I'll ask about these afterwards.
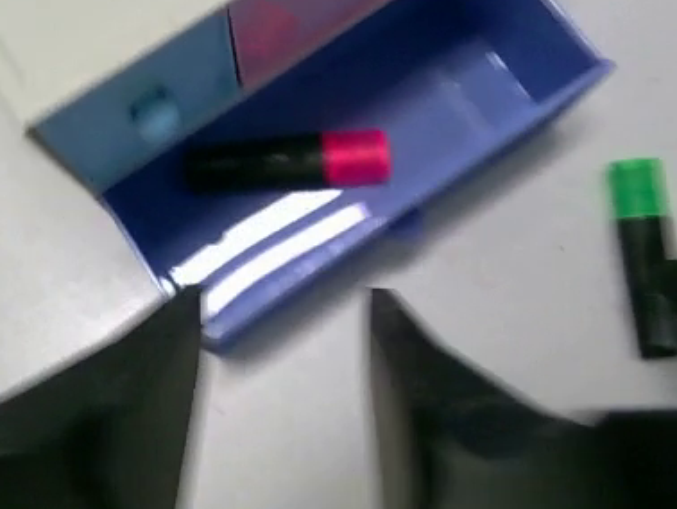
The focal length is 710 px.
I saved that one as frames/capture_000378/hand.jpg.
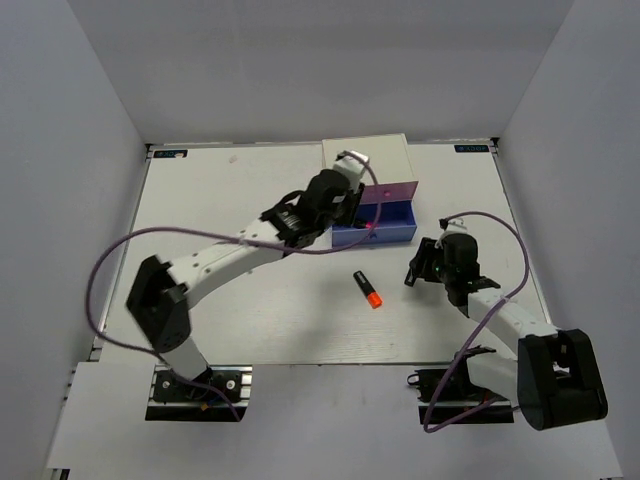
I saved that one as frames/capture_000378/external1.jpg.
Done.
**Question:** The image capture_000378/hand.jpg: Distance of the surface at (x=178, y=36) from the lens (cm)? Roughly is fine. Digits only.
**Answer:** 22

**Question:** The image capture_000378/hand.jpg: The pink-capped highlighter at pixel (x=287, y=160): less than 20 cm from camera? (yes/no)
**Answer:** No

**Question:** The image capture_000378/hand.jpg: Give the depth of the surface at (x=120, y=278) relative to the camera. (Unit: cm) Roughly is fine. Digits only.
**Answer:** 36

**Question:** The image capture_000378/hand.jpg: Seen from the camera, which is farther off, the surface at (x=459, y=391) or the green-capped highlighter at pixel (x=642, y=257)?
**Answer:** green-capped highlighter at pixel (x=642, y=257)

